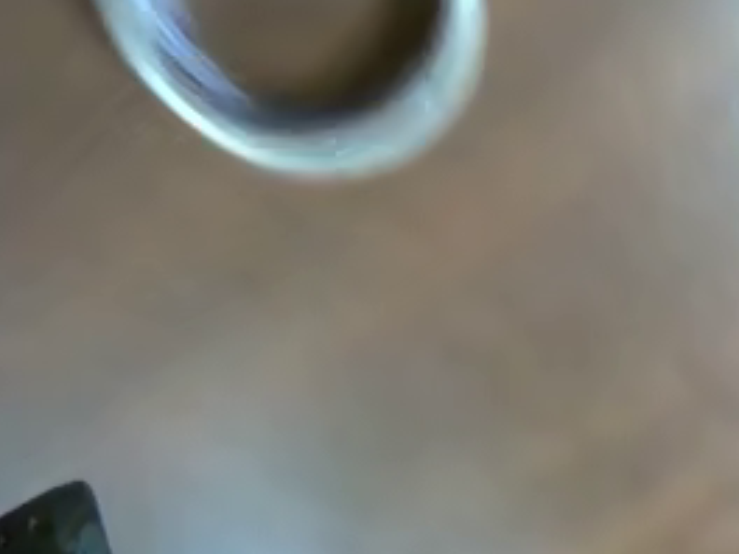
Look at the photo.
Say which is more distant from the camera: the surface at (x=76, y=65) or the surface at (x=152, y=426). -> The surface at (x=152, y=426)
Say which is more distant from the camera: the surface at (x=250, y=507) or the surface at (x=541, y=325). -> The surface at (x=250, y=507)
